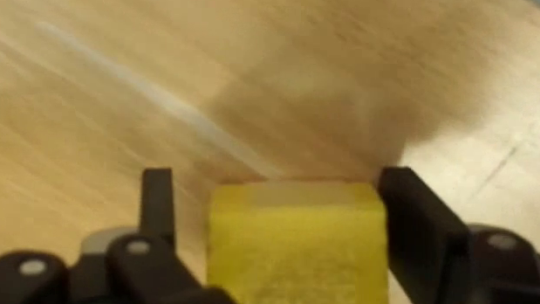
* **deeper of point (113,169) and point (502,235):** point (113,169)
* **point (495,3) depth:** 14.8 centimeters
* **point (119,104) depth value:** 16.0 centimeters
